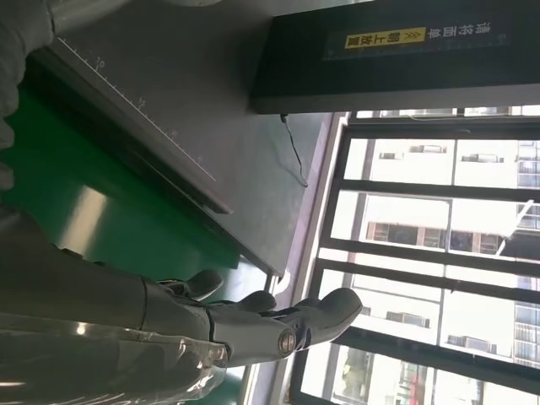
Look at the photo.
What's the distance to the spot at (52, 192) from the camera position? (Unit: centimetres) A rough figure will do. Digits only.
33

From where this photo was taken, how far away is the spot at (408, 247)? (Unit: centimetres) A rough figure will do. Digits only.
230

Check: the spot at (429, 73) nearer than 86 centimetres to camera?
Yes.

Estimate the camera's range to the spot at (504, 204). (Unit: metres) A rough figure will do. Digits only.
2.19

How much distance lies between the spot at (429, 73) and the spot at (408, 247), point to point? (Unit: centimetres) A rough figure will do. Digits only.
210

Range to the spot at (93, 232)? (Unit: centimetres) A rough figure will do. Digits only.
37

